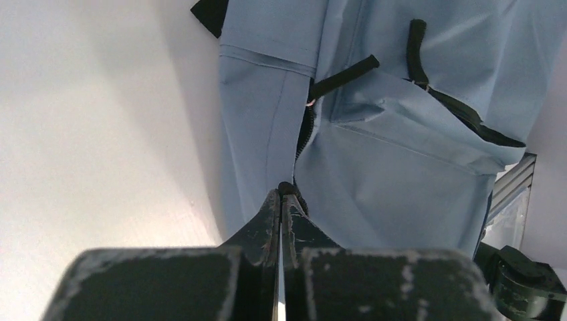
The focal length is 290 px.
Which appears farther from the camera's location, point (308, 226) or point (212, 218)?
point (212, 218)

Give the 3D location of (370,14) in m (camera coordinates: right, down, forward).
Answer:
(0.058, -0.100, 0.194)

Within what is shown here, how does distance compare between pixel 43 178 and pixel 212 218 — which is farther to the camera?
pixel 212 218

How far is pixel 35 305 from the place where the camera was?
0.649ft

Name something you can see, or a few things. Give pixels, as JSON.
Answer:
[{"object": "bag", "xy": [402, 174]}]

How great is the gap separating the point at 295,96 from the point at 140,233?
161mm

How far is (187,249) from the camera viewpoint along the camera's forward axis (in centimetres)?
3.5

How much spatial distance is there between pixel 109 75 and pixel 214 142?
86 mm

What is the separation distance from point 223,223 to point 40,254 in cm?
13.0

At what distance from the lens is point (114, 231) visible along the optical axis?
0.213 meters

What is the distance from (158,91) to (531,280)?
1.694ft

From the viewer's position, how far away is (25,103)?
16.9 cm

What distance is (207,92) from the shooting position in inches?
8.85

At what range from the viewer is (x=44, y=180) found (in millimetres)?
183

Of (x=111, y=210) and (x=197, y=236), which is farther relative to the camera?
(x=197, y=236)

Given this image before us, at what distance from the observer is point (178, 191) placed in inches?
9.15

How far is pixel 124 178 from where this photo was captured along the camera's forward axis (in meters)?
0.208

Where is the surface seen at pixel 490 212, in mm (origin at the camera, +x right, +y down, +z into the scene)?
(408, 102, 565)
